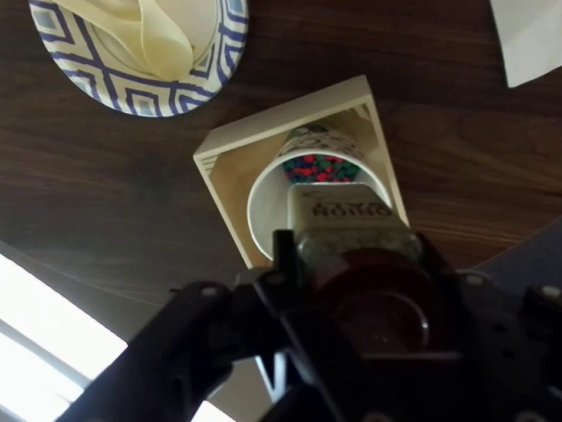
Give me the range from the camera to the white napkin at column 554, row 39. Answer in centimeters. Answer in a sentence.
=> Measured from the camera, the white napkin at column 554, row 39 is 30.6 cm away.
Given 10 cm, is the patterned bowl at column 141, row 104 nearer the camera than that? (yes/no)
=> No
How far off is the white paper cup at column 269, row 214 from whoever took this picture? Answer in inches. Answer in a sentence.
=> The white paper cup at column 269, row 214 is at a depth of 11.1 in.
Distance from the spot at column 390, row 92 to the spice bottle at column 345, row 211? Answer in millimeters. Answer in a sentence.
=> The spot at column 390, row 92 lies at a distance from the spice bottle at column 345, row 211 of about 202 mm.
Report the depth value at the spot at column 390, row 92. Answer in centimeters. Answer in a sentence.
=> From where the picture was taken, the spot at column 390, row 92 is about 33.6 cm away.
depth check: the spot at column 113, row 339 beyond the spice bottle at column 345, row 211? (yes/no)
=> Yes
